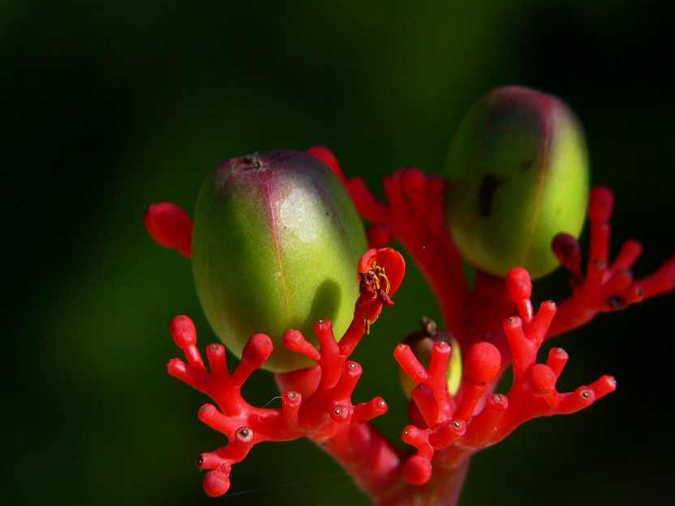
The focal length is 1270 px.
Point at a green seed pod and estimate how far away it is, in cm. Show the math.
Location: (276, 251)
Edge pixels: (273, 152), (279, 371)
Size in the image = sqrt((279 - 273)^2 + (371 - 152)^2) = 219 px
Actual size ≈ 1.5 cm
Depth = focal length * actual size / size in the image = 1270 * 1.5 / 219 = 8.7 cm
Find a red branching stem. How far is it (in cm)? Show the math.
Location: (299, 389)
Edge pixels: (209, 425), (401, 282)
Size in the image = sqrt((401 - 209)^2 + (425 - 282)^2) = 239 px
Actual size ≈ 1.7 cm
Depth = focal length * actual size / size in the image = 1270 * 1.7 / 239 = 9.0 cm
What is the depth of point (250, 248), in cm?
8.7
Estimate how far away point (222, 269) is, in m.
0.09
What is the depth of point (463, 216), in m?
0.10
